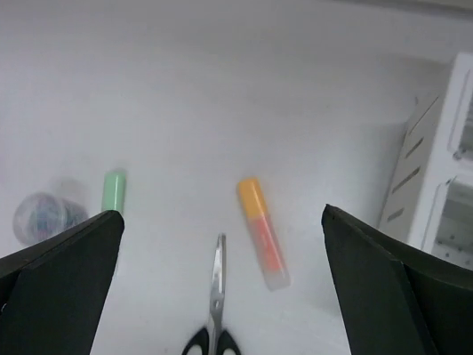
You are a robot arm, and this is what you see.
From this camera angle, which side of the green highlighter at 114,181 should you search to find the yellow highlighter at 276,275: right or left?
right
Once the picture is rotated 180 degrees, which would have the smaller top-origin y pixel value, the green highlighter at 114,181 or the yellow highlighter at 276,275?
the yellow highlighter
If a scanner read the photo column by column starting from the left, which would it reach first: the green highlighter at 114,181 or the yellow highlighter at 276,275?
the green highlighter
